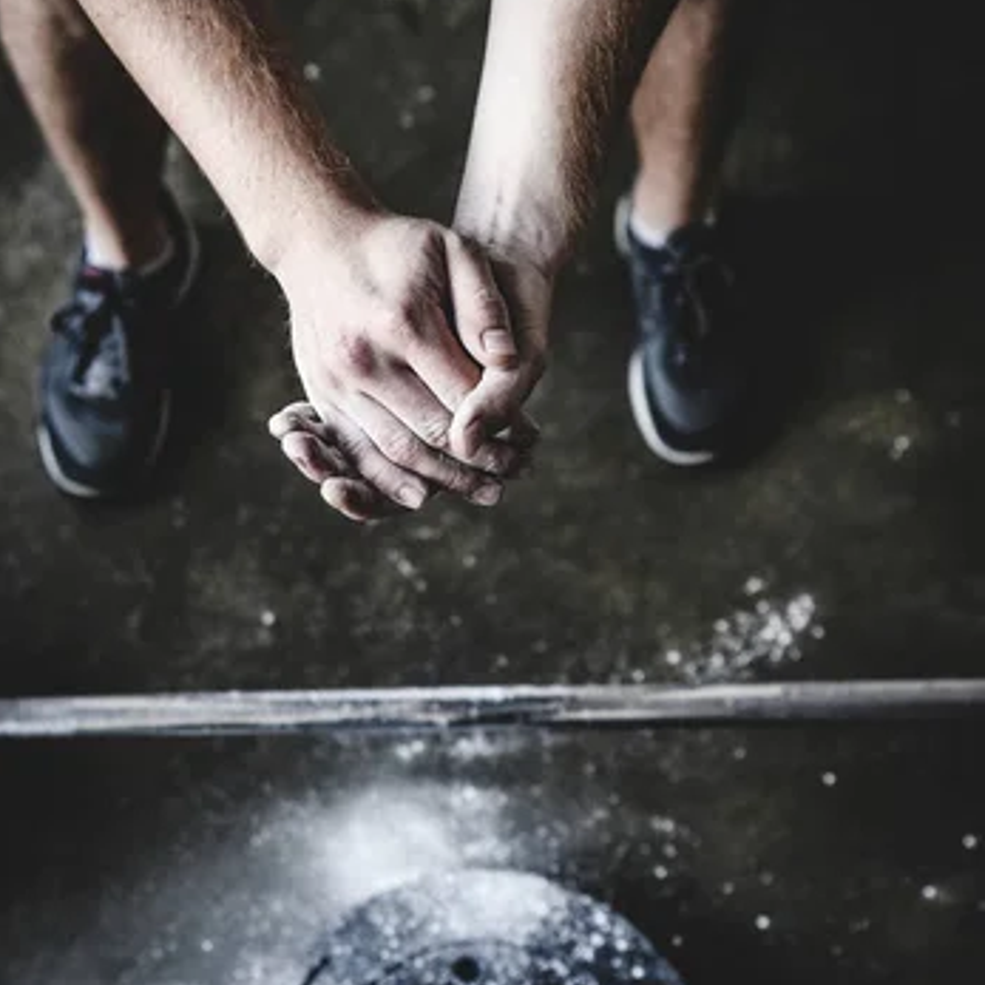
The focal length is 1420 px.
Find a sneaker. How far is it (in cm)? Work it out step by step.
Location: (114, 370)
Edges: (75, 495), (166, 191)
Size in the image = √((166 − 75)² + (495 − 191)²) = 317 px
True size ≈ 28.8 cm
Distance = focal length × true size ÷ size in the image = 1420 × 28.8 ÷ 317 = 129.0 cm
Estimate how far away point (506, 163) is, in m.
0.882
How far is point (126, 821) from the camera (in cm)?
115.6
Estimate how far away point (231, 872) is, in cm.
113.1
